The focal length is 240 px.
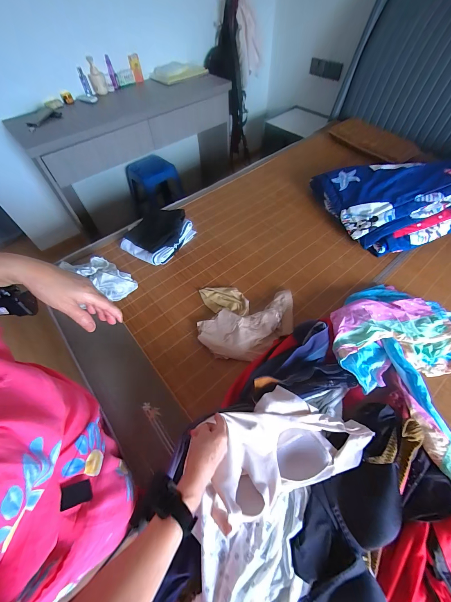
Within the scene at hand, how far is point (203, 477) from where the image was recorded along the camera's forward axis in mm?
371

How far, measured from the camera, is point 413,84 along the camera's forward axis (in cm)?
132.8

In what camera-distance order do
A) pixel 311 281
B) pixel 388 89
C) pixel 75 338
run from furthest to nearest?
pixel 388 89 > pixel 311 281 > pixel 75 338

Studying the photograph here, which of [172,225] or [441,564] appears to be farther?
[172,225]

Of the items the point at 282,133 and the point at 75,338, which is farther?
the point at 282,133

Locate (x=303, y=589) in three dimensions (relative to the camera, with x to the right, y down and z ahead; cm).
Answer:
(13.9, 51.2, 43.1)

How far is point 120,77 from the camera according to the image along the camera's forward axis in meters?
1.698

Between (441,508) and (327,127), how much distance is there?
1.871 meters

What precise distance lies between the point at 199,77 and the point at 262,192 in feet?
3.559

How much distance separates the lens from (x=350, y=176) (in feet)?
3.514

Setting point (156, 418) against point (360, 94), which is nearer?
point (156, 418)

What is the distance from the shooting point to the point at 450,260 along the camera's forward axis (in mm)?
937

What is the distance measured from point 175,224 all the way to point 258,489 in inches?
35.88

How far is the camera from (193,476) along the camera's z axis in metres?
0.371

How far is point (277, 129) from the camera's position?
2.099 metres

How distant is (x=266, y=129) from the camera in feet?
6.874

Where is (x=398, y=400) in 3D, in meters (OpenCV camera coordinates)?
(0.446, 0.256, 0.627)

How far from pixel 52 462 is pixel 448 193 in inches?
53.41

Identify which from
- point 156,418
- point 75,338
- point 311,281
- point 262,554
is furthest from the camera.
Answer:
point 311,281

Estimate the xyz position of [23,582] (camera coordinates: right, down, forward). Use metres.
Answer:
(-0.190, 0.265, 0.228)

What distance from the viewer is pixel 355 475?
19.67 inches

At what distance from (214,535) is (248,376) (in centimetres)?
32.9

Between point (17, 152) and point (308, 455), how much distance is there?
8.093 feet
